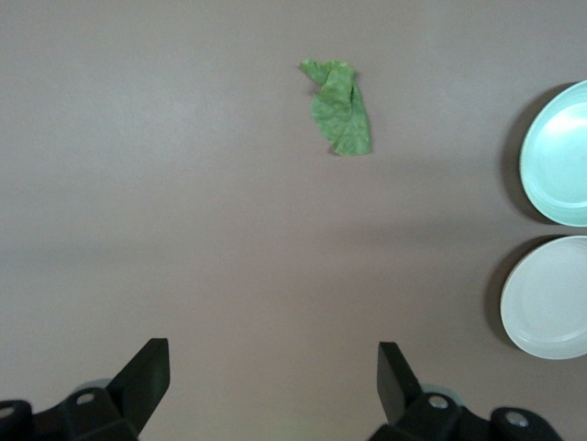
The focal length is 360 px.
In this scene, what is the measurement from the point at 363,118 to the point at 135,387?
429mm

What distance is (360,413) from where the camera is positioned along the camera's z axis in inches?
23.33

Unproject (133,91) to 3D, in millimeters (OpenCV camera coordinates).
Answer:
(-220, -179, 476)

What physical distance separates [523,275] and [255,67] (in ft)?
1.608

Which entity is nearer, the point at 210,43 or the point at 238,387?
the point at 210,43

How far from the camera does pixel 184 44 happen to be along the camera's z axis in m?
0.464

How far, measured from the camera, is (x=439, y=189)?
50.9 cm

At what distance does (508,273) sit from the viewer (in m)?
0.539

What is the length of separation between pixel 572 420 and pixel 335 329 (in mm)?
440

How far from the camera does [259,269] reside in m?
0.535

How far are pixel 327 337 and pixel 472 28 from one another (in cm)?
48.2

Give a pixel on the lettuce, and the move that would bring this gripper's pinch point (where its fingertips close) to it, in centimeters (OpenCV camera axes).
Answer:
[340,107], offset (6.9, -21.6, 30.6)

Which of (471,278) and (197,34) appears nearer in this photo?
(197,34)

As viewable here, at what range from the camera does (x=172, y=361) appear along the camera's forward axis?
0.569m

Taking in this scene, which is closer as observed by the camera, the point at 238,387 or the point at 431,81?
the point at 431,81

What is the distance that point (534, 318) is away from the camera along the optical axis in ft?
1.797

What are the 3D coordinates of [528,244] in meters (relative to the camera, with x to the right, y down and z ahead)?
(0.348, 0.030, 0.528)

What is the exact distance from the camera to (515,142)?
49.4 cm
